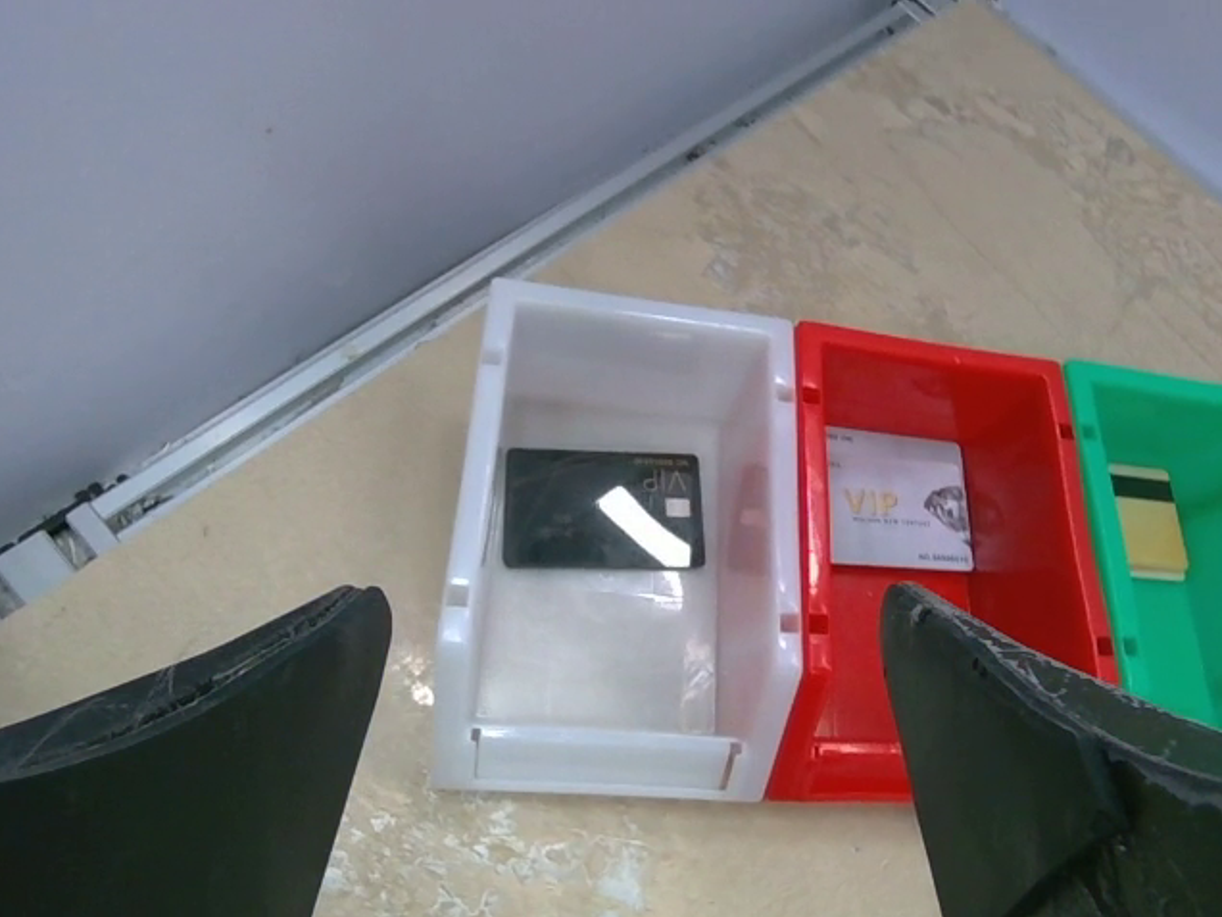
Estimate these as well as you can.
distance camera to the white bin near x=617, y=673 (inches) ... 13.5
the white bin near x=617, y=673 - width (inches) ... 4.6
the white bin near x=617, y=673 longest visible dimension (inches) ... 7.2
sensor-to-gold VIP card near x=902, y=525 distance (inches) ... 15.0
